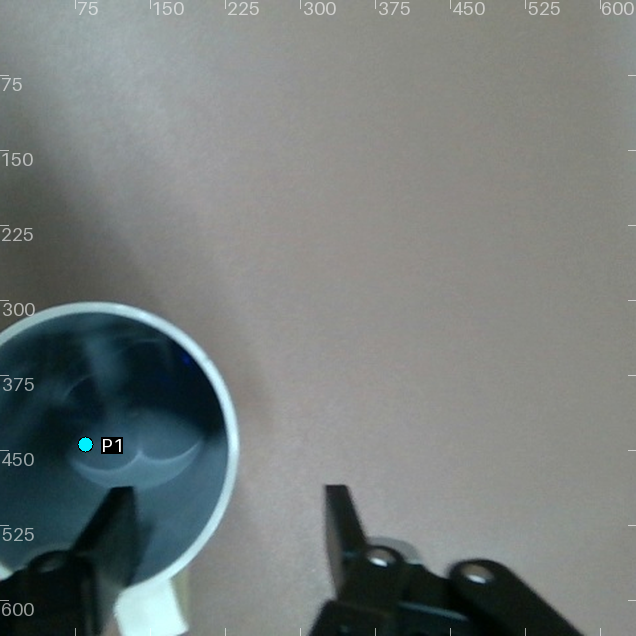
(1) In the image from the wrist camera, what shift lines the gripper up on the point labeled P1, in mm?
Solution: Just 65 mm to the left and 1 mm up.
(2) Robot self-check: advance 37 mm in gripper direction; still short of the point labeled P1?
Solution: yes
